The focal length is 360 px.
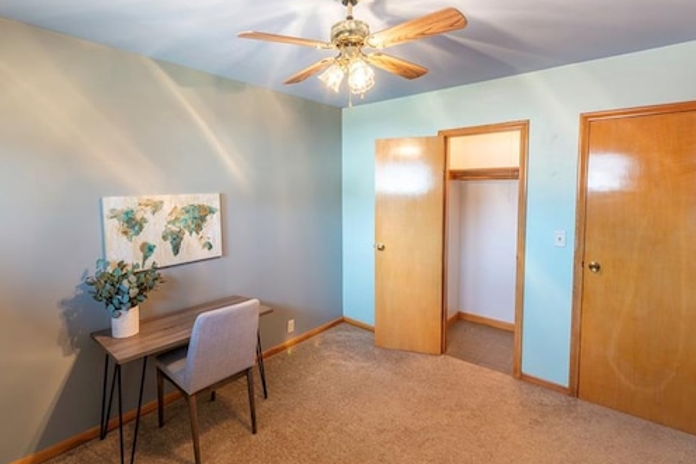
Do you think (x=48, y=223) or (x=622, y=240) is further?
(x=622, y=240)

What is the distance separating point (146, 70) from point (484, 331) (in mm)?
3833

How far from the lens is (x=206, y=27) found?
1.78 m

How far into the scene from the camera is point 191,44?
6.53ft

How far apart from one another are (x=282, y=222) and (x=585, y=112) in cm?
245

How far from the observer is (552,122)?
8.61ft

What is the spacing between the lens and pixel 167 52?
2.12 metres

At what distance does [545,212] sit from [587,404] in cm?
136

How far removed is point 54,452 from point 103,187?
1515 mm

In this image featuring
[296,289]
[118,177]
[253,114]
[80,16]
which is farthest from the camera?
[296,289]

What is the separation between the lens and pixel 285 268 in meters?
3.29

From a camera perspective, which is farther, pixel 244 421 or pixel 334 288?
pixel 334 288

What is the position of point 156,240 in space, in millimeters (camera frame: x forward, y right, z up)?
(2309, -1281, -50)

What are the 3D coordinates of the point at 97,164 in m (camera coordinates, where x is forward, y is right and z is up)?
(2.02, -1.50, 0.40)

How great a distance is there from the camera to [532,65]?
2487mm

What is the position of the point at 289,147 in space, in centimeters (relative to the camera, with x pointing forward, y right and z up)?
(321, -55, 78)

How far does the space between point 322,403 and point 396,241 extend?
59.5 inches

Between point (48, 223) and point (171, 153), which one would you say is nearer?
point (48, 223)

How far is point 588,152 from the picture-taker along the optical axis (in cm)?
251

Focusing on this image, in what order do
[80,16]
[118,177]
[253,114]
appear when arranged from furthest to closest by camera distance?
[253,114]
[118,177]
[80,16]

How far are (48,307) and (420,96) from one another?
312 centimetres

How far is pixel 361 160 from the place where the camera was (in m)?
3.70

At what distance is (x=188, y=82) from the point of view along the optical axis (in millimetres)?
2406
